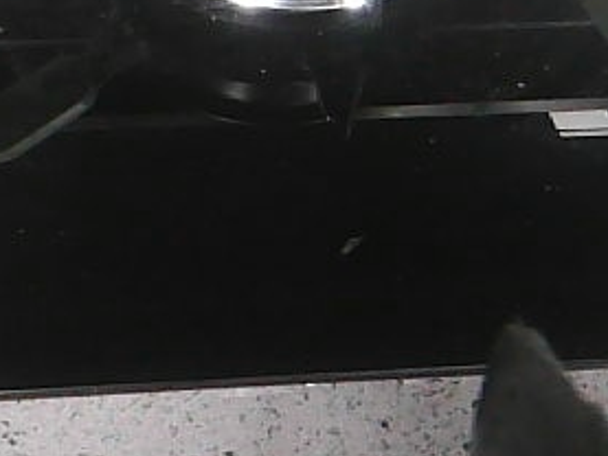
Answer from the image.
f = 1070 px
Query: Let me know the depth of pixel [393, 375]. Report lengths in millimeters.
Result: 336
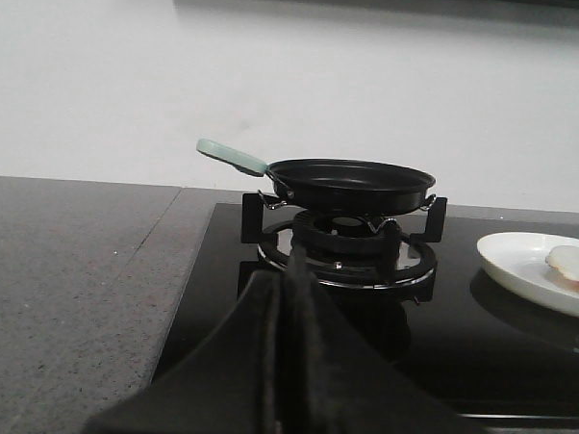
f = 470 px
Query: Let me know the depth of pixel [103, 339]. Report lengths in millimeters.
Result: 316
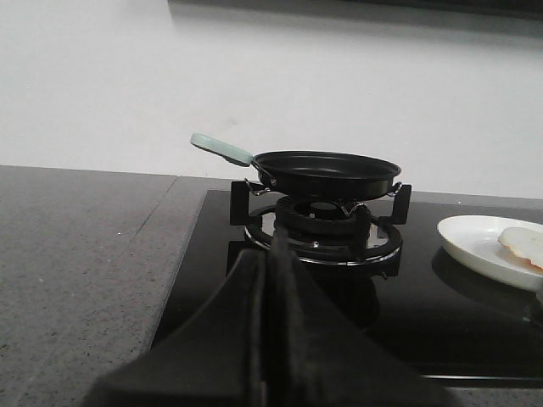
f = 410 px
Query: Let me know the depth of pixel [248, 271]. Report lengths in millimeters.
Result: 110
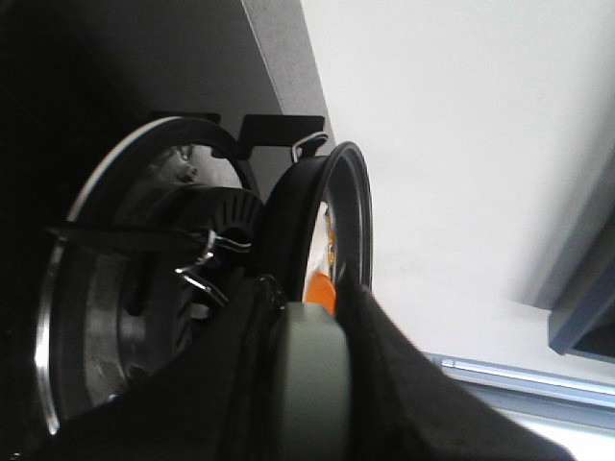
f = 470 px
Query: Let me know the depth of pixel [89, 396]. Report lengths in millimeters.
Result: 185
